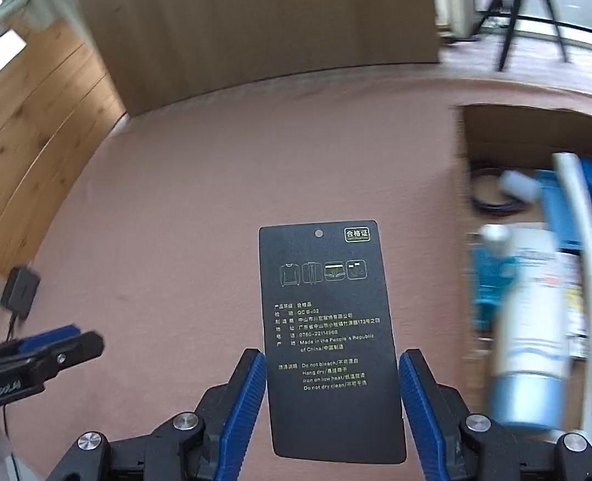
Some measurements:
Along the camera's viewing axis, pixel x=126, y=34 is 43.8 centimetres out.
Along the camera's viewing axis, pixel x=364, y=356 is 11.7 centimetres out.
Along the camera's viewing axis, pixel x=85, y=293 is 33.6 centimetres out.
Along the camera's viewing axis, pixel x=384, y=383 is 11.3 centimetres out.
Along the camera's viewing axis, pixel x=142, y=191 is 40.0 centimetres out.
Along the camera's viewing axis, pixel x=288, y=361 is 12.0 centimetres out.
